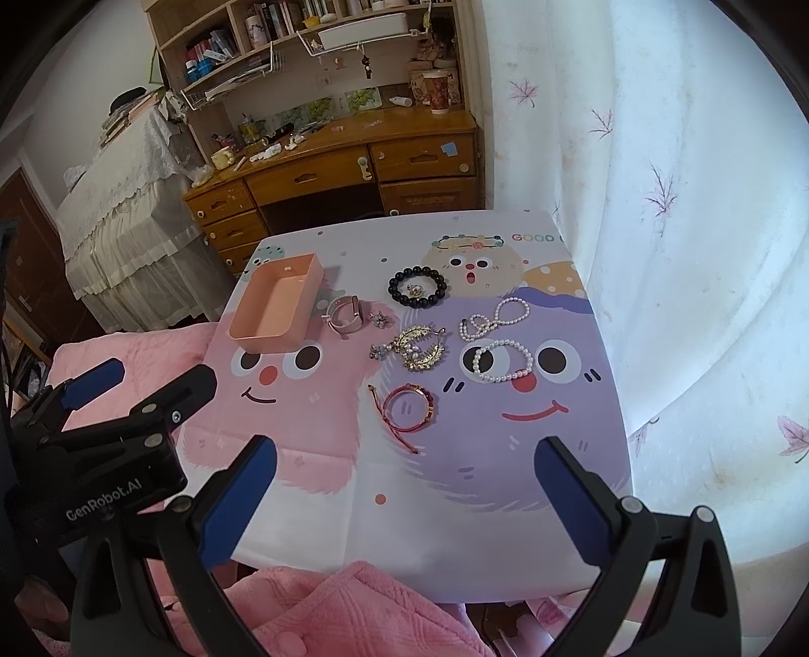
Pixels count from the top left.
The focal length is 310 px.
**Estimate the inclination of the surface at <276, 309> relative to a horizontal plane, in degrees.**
1

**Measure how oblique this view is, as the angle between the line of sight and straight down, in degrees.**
38

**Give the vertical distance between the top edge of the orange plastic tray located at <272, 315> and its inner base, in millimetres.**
43

